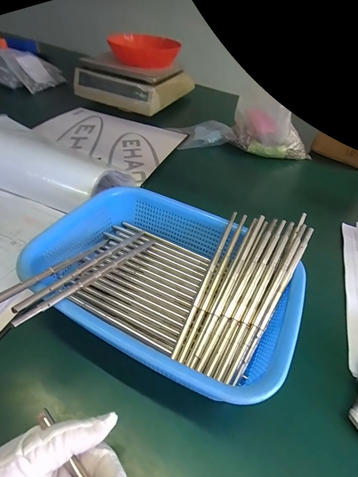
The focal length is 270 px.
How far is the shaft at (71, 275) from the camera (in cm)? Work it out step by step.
Edges: (11, 309), (141, 230)
True span ≈ 17.7 cm
Span in the image = √((141 - 11)² + (309 - 230)²) = 152 px
Distance = focal length · true span / span in the image = 270 · 17.7 / 152 = 31.4 cm
